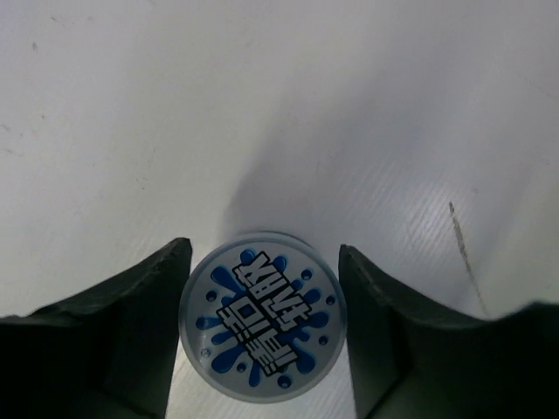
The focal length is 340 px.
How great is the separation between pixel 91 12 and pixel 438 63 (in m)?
0.205

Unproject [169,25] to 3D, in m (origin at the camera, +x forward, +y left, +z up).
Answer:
(0.199, 0.064, 0.110)

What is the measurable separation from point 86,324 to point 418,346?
2.50 inches

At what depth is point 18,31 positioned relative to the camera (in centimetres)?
20.0

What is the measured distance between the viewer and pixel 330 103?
0.198m

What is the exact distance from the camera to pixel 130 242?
197mm

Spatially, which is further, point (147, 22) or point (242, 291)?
point (147, 22)

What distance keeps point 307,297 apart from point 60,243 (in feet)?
0.511

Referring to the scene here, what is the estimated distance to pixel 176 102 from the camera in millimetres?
198

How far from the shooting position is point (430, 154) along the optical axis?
0.197 metres

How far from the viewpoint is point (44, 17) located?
0.200 metres

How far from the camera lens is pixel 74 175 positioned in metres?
0.198

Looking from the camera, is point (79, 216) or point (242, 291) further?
point (79, 216)

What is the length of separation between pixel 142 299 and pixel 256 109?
13.6cm

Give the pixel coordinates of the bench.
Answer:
(130, 105)

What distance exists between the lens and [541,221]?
196 mm

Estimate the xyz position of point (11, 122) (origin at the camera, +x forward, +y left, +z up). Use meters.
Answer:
(0.199, 0.157, 0.053)
